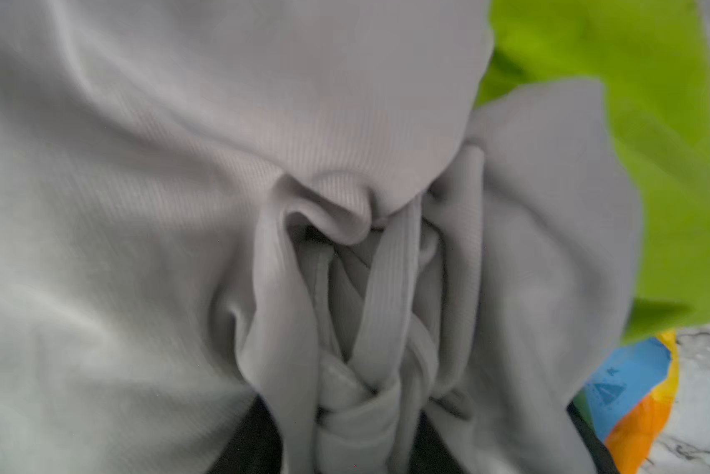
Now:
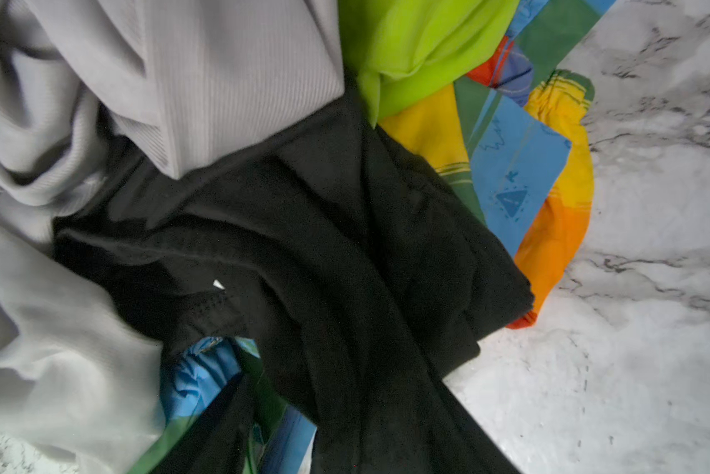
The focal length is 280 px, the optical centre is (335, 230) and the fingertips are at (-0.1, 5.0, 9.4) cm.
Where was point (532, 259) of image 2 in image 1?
[622, 444]
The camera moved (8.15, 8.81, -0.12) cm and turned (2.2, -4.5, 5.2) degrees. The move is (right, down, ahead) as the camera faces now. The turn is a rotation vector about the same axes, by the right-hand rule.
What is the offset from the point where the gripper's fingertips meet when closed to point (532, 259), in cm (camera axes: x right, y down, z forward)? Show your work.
In image 1: (622, 444)
Lens distortion: small
Without the rotation = (622, 444) rotated by (-2.2, 4.5, -5.2) degrees = (704, 452)
Disparity in y = 452 − 259 = 193 px
Pixels from centre = 452 − 230 = 222 px
Depth = (focal length × move down − pixels from centre × move ahead) / disparity = (280 × 8.81 − 222 × (-0.12)) / 193 = (2466.8 − (-26.64)) / 193 = 2493.44 / 193 = 12.9 cm
Right of the camera = (x − centre x) × depth / focal length = (532 − 335) × 12.9 / 280 = 9.1 cm
Down from the camera = (y − centre y) × depth / focal length = (259 − 230) × 12.9 / 280 = 1.3 cm
Offset = (right, down, depth) − fingertips = (9.1, 1.3, 12.9) − (-0.1, 5.0, 9.4) = (9.2, -3.7, 3.5) cm
Would closing now pinch that exact spot? no
